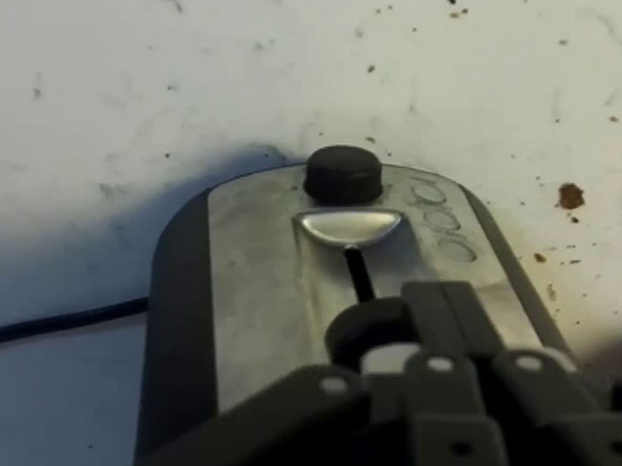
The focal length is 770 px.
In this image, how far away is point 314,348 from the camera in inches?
8.67

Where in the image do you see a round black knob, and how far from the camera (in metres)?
(343, 172), 0.288 metres

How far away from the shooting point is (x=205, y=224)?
0.296 meters

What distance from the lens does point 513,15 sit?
309 mm

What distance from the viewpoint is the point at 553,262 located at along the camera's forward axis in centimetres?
36.5

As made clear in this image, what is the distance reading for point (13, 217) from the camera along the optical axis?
12.84 inches

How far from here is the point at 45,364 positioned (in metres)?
0.363

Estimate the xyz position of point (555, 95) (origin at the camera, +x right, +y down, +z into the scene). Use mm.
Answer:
(103, -58, 327)

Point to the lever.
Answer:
(360, 334)

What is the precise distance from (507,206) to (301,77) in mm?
112

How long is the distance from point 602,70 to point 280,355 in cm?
19.6

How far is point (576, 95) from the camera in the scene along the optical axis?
1.076 feet

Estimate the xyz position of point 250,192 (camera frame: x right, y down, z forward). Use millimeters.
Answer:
(-24, -16, 304)

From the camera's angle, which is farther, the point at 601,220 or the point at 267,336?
the point at 601,220

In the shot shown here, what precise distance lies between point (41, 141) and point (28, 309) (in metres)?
0.083

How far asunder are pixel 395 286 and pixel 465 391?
14.0 cm

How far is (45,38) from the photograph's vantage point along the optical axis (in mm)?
294

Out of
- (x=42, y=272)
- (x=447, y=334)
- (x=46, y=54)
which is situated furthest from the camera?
(x=42, y=272)
